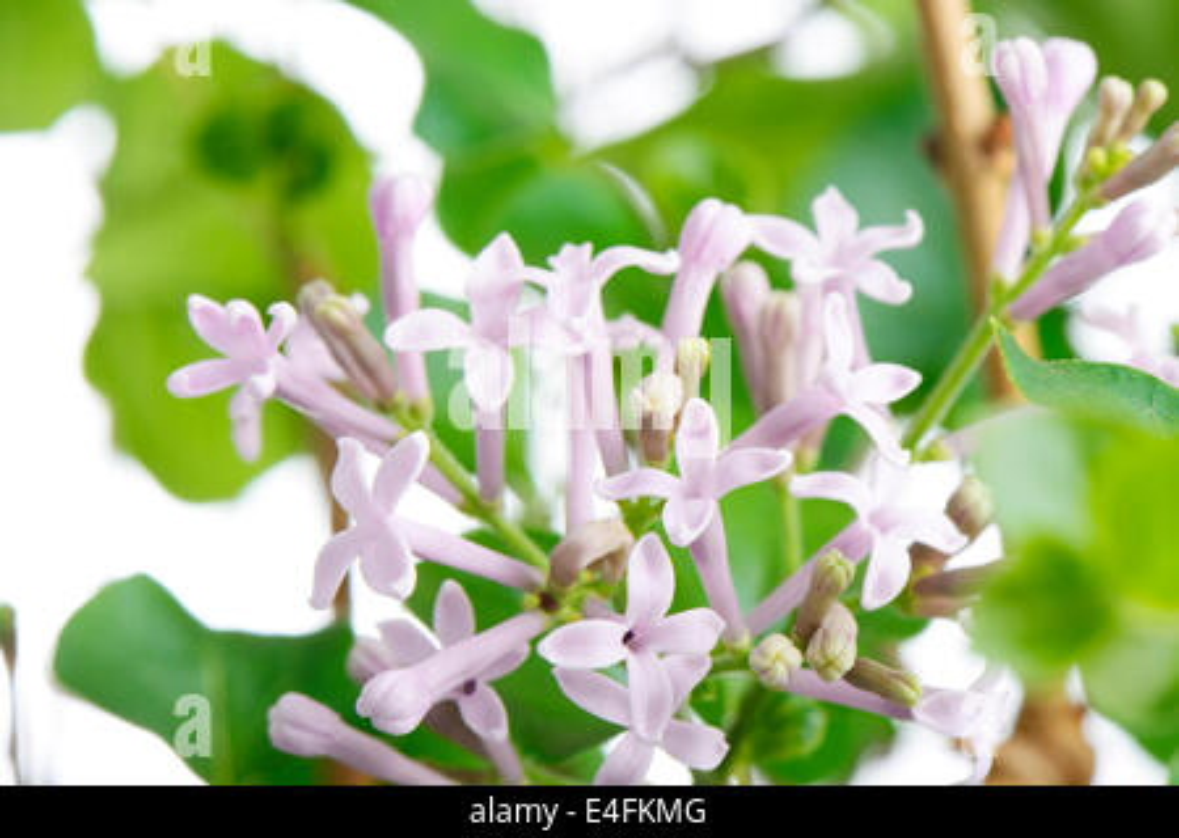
Prompt: Can you estimate how far the flower stem at (983, 326) is from the four-petaled flower at (640, 637)?
Response: 3.1 cm

Prompt: i need the depth for the flower stem at (983, 326)
Response: 14.0 cm

Prompt: Compute the depth of the surface at (871, 530) in camera coordinates.
Response: 12.8 cm

Prompt: What is the distance between the unopened flower bud at (349, 341) and the surface at (590, 386), measured point to point?
Response: 1.4 cm

Prompt: Length of the straight line joining the slender flower tube at (478, 346) and the pale purple flower at (1036, 129)?
Response: 3.8 cm

